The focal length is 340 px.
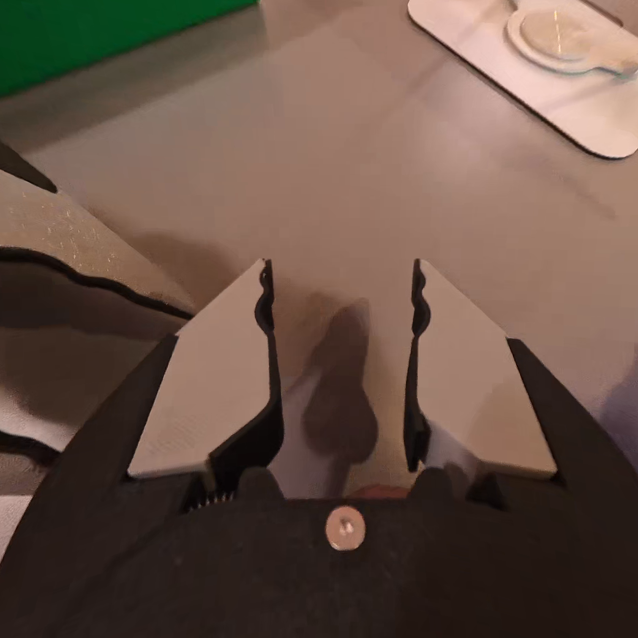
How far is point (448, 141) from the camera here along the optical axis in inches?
8.93

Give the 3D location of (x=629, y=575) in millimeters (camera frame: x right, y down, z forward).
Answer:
(44, 36, 48)

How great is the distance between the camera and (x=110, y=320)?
177 millimetres

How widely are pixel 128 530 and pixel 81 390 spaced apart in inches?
5.22

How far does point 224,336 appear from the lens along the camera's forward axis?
9.4 cm

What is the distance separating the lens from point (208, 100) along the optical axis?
0.745ft

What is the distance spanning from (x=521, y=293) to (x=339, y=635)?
197mm

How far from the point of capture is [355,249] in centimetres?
19.6

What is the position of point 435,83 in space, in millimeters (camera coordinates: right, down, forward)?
(92, -185, 246)

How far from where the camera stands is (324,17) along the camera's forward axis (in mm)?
264

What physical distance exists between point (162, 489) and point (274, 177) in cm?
18.8

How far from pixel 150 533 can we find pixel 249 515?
1.6cm

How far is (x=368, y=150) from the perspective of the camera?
220mm

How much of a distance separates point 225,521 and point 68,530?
0.025m

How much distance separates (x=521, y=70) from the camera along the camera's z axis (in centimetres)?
25.1

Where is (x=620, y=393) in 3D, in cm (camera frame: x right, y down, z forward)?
(16.3, 3.9, 17.5)

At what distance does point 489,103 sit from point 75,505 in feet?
1.044

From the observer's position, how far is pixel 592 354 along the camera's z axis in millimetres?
181
